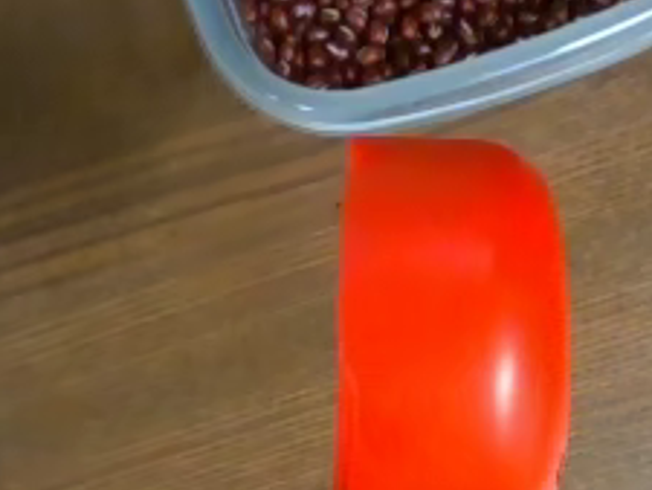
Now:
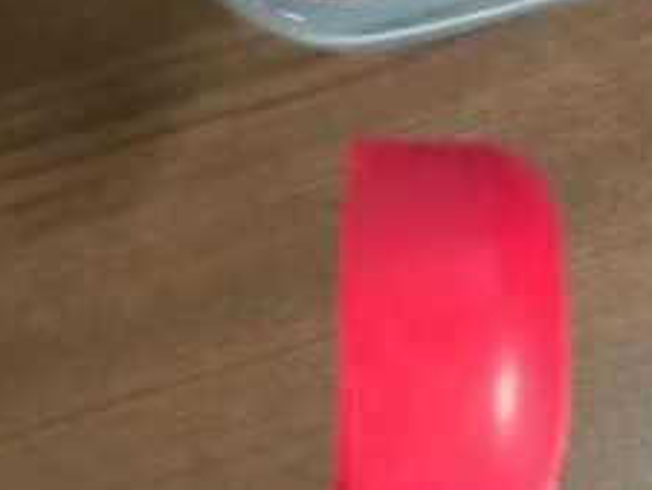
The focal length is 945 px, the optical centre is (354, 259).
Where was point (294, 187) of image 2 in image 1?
[304, 261]
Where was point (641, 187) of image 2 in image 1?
[621, 259]
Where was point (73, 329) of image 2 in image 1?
[102, 393]
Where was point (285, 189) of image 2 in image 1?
[296, 264]
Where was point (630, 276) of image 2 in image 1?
[613, 342]
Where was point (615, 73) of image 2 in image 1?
[594, 157]
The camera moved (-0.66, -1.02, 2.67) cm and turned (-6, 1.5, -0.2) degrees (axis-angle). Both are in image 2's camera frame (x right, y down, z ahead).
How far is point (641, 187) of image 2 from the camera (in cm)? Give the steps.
Same point in image 1: (621, 259)
Lens distortion: small
Corrected for the turn = (621, 259) rotated by (6, -1.5, 0.2) degrees = (596, 161)
Parallax in x = 596 − 641 = -45 px
Pixels from centre = 596 − 354 = 242 px
Depth = (focal length × move right − pixels from centre × move ahead) / parallax = (945 × (-0.66) − 242 × 2.67) / (-45) = (-623.7 − 646.14) / (-45) = -1269.84 / (-45) = 28.2 cm
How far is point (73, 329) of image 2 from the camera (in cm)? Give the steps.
Same point in image 1: (102, 393)
Lens distortion: small
Corrected for the turn = (102, 393) rotated by (6, -1.5, 0.2) degrees = (77, 293)
Parallax in y = 293 − 329 = -36 px
Pixels from centre = 293 − 259 = 34 px
Depth = (focal length × move down − pixels from centre × move ahead) / parallax = (945 × (-1.02) − 34 × 2.67) / (-36) = (-963.9 − 90.78) / (-36) = -1054.68 / (-36) = 29.3 cm
